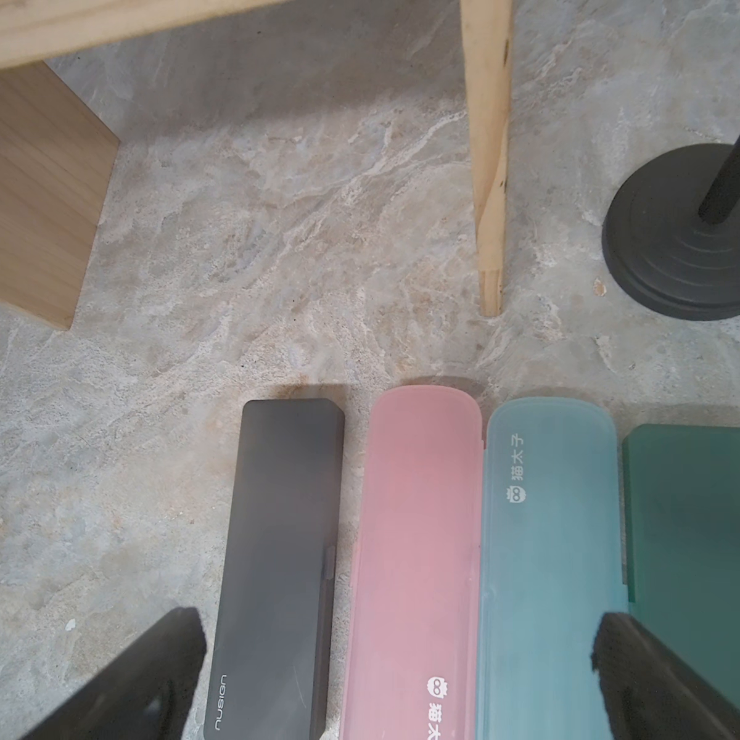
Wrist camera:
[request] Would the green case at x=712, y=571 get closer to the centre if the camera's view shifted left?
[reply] no
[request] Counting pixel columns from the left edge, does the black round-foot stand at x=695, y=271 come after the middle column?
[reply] yes
